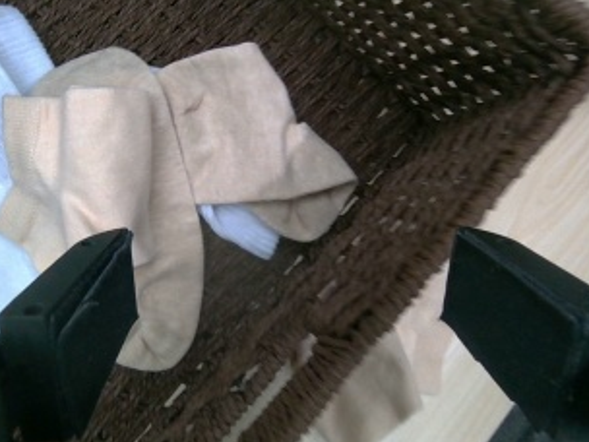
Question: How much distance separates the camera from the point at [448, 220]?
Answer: The point at [448, 220] sits about 6.3 inches away.

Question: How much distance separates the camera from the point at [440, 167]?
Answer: The point at [440, 167] sits about 8.0 inches away.

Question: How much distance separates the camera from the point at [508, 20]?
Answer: The point at [508, 20] sits about 7.1 inches away.

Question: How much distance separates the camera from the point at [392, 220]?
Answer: The point at [392, 220] sits about 7.7 inches away.

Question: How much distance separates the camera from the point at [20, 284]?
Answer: The point at [20, 284] sits about 7.8 inches away.

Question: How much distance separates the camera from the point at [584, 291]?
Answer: The point at [584, 291] sits about 2.9 inches away.

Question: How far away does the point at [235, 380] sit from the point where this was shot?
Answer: About 7.1 inches from the camera.

